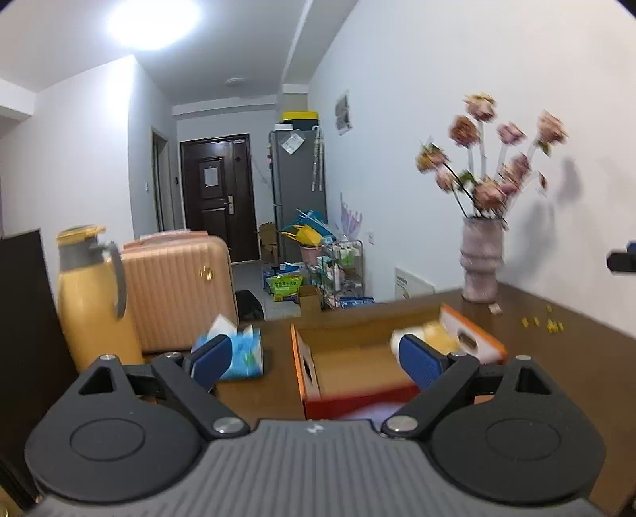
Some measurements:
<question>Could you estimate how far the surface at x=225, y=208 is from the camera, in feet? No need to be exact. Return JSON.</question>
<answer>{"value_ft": 15}</answer>
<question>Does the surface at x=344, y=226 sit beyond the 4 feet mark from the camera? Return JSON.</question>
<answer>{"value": true}</answer>
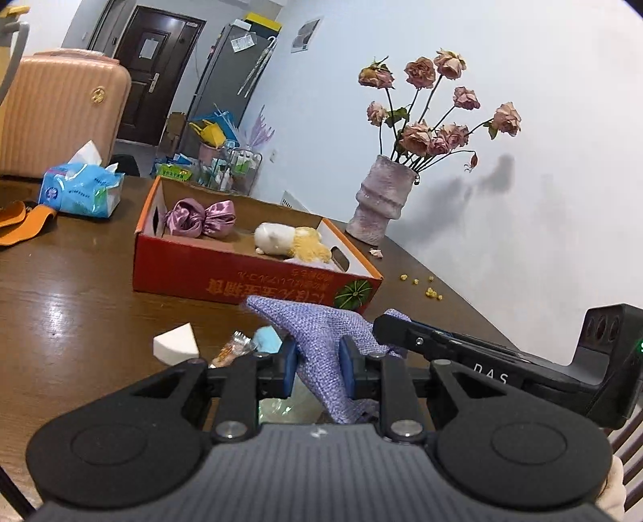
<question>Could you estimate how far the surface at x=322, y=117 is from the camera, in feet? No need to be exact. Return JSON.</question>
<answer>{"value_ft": 5}</answer>
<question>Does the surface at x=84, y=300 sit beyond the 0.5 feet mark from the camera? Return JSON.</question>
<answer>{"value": true}</answer>
